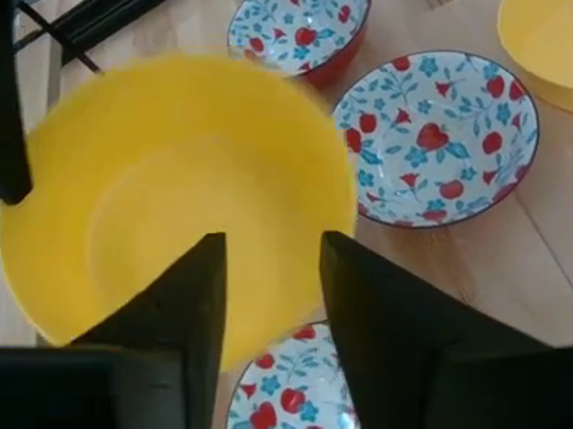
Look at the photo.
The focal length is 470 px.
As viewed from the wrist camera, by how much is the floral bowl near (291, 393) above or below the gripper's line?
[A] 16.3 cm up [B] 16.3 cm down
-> B
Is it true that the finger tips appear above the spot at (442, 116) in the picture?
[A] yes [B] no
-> B
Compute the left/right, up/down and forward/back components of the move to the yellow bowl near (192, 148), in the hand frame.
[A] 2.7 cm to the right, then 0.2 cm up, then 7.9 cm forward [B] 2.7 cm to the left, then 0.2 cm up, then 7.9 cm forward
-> B
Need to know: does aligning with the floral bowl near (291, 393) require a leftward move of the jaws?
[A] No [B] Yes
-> A
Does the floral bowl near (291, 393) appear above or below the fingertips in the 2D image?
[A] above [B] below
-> B
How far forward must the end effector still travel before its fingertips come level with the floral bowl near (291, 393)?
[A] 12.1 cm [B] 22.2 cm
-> A
